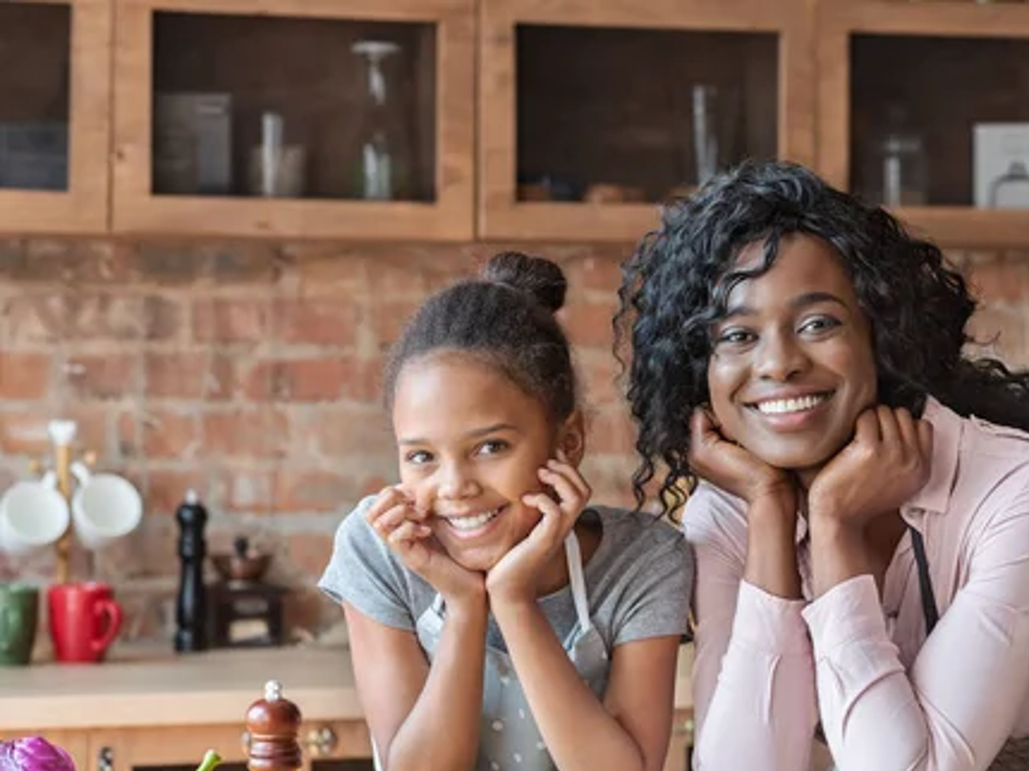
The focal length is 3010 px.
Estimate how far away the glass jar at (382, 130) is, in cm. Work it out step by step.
Edges: (379, 40), (387, 200)
Real span ~ 23.5 cm
Span in the image = sqrt((387 - 379)**2 + (200 - 40)**2) = 160 px
Distance from the camera = focal length * real span / span in the image = 3010 * 23.5 / 160 = 442.1 cm
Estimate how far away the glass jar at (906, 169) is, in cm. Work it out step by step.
Edges: (902, 132), (904, 206)
Real span ~ 11.2 cm
Span in the image = sqrt((904 - 902)**2 + (206 - 132)**2) = 74 px
Distance from the camera = focal length * real span / span in the image = 3010 * 11.2 / 74 = 455.6 cm
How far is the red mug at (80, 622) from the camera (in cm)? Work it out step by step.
Edges: (84, 581), (84, 663)
Real span ~ 11.8 cm
Span in the image = 663 - 581 = 82 px
Distance from the camera = focal length * real span / span in the image = 3010 * 11.8 / 82 = 433.1 cm
